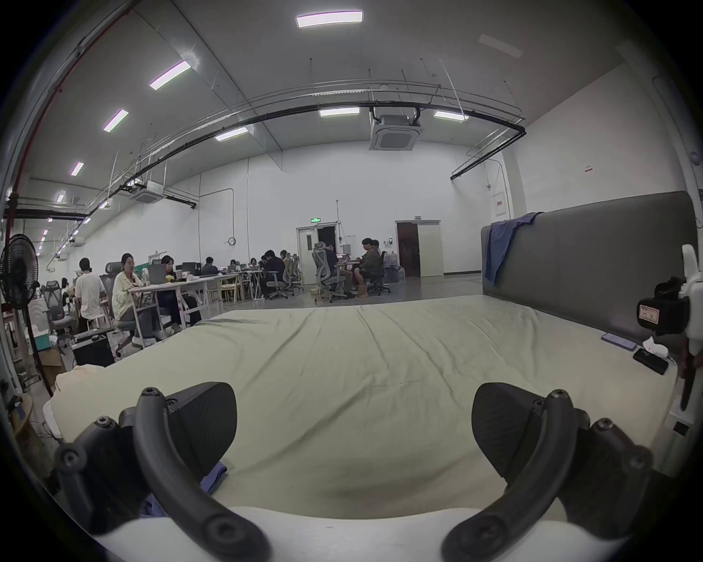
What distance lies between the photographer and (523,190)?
5.525 metres

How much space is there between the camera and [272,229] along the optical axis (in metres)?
7.159

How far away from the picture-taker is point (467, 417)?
1.028ft

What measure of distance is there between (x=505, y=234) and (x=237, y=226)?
8.323m

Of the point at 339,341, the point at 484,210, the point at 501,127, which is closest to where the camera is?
the point at 339,341

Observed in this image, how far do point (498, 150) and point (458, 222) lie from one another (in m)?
3.346

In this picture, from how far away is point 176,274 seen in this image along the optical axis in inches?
77.72

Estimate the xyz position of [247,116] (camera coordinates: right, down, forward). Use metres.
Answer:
(-2.866, -4.555, 4.061)

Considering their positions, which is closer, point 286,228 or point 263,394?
point 263,394

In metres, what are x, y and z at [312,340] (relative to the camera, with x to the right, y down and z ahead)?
(-0.160, 0.238, 0.807)

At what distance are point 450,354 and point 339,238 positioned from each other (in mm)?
6860

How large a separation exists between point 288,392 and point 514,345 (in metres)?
0.720

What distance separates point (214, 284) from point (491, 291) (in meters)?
2.615

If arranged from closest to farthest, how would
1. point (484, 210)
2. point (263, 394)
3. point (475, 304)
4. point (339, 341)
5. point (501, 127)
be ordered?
point (263, 394), point (339, 341), point (475, 304), point (501, 127), point (484, 210)

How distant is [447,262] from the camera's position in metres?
7.240

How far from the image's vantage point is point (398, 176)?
6.943 metres

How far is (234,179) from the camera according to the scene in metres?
6.912

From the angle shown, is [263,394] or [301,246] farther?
[301,246]

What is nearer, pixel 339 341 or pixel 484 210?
pixel 339 341

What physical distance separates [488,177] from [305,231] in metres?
7.666

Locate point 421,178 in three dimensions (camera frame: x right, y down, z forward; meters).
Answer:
(2.587, -3.861, 6.935)

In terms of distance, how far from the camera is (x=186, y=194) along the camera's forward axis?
270.54 inches

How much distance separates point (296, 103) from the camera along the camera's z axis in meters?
4.136
